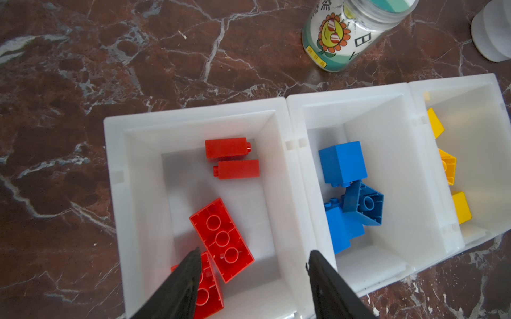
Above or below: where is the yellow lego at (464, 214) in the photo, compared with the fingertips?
above
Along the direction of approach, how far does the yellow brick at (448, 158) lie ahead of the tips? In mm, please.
123 mm
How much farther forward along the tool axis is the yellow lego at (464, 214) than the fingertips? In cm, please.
10.1 cm
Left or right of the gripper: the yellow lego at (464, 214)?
right
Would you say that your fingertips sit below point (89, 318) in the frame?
no
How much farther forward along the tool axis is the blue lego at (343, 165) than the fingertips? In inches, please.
4.1 in
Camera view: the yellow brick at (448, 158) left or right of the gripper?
right
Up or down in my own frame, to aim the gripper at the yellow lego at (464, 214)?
down
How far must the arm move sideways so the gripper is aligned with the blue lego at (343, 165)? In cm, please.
right 9.5 cm
